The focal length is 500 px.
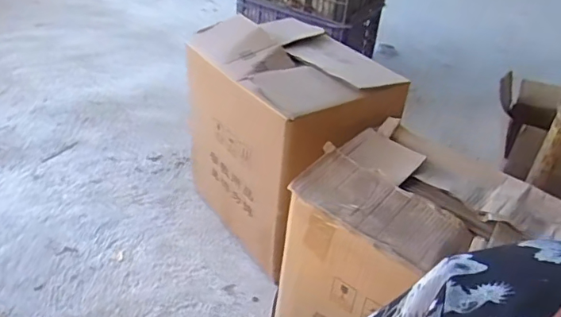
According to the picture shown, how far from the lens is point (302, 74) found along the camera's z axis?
40.74 inches

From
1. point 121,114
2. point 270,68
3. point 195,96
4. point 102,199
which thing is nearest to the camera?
point 270,68

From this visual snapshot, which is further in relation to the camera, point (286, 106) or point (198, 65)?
point (198, 65)

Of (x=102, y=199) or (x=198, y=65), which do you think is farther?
(x=102, y=199)

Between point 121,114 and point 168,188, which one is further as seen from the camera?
point 121,114

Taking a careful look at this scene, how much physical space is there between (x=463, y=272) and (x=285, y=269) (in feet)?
2.40

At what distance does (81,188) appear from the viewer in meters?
1.32

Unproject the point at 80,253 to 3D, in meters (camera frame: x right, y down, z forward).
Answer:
(-0.458, 0.216, 1.143)

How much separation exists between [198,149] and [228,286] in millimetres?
358

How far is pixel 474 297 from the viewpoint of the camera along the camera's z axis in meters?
0.15

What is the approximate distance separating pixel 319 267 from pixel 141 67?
135.3 centimetres

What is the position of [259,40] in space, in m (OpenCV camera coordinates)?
(-0.045, -0.256, 1.092)

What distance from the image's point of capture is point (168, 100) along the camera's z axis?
5.571ft

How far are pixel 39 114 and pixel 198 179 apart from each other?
2.165ft

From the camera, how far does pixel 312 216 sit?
2.511ft

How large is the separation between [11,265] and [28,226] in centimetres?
12.6

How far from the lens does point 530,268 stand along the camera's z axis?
15.4 cm

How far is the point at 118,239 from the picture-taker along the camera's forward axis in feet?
3.88

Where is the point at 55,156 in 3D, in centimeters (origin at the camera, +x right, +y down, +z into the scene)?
(-64.1, -0.7, 141.9)

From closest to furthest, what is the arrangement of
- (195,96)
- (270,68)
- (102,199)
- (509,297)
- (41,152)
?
1. (509,297)
2. (270,68)
3. (195,96)
4. (102,199)
5. (41,152)

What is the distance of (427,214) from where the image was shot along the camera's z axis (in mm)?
781

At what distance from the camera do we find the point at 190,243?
1.20 metres

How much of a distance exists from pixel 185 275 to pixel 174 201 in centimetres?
24.8
